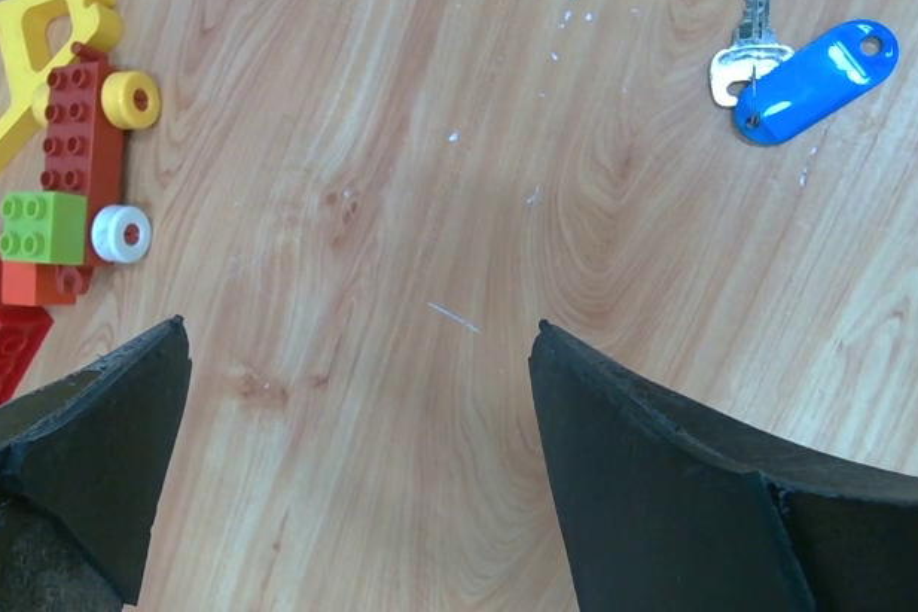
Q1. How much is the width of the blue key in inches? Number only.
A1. 0.9

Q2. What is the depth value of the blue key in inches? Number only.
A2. 7.8

